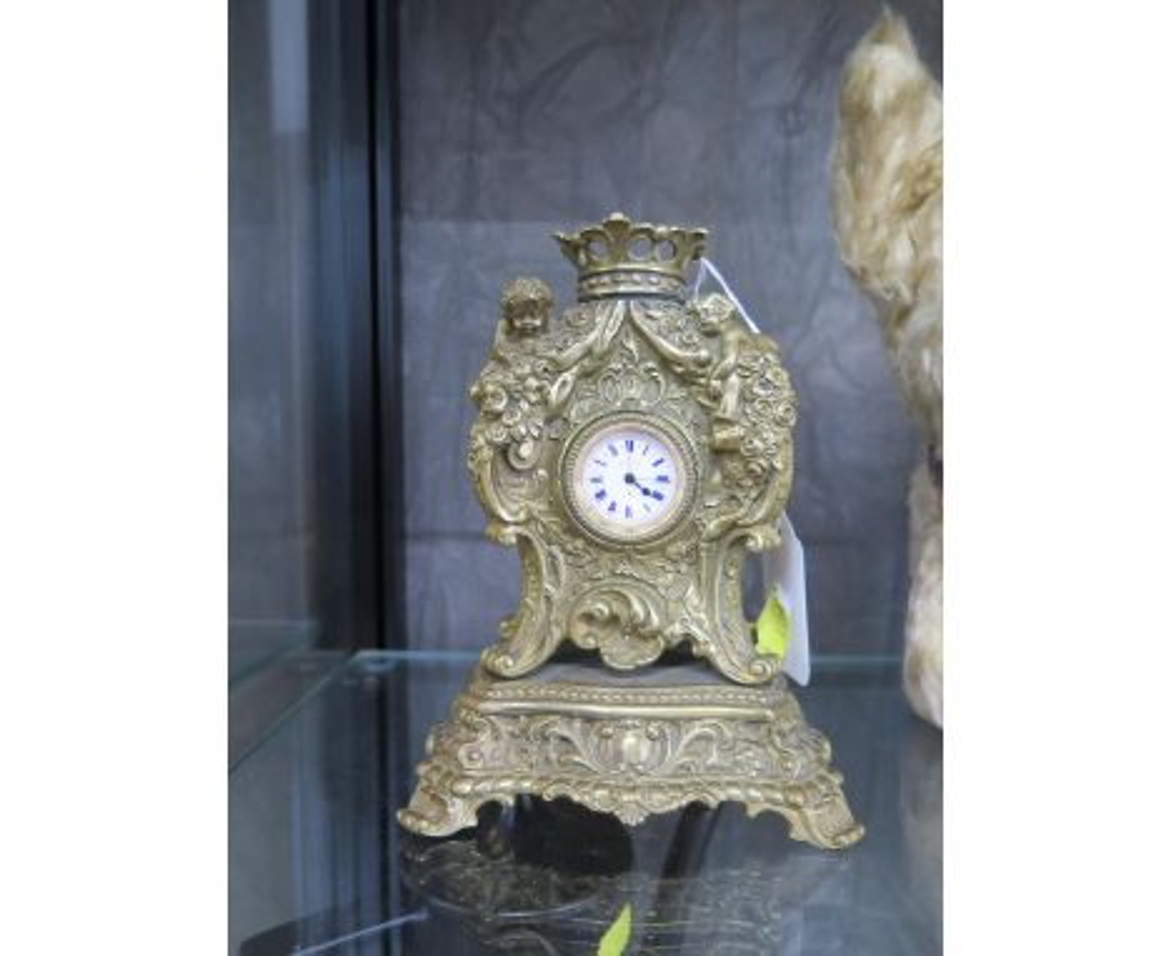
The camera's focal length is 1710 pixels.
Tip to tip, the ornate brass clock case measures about 18.3 centimetres.
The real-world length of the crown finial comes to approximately 4.2 centimetres.
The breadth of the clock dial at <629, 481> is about 3.6 centimetres.
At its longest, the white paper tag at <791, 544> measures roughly 13.9 centimetres.
